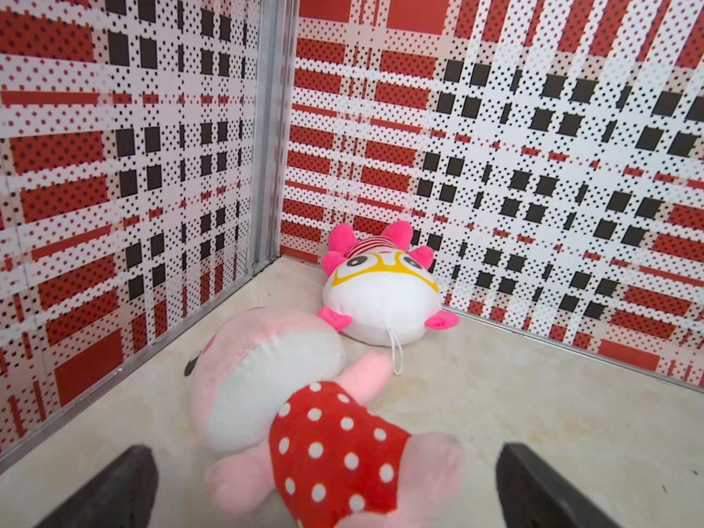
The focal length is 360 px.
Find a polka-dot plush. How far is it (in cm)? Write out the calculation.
Location: (335, 464)
Endpoints: (279, 493), (389, 423)
Apparent span = √((389 - 279)² + (493 - 423)²) = 130 px
True span ≈ 7.1 cm
Distance = focal length · true span / apparent span = 360 · 7.1 / 130 = 19.7 cm
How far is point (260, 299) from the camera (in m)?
0.46
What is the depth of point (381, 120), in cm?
46.9
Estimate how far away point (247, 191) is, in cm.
49.8
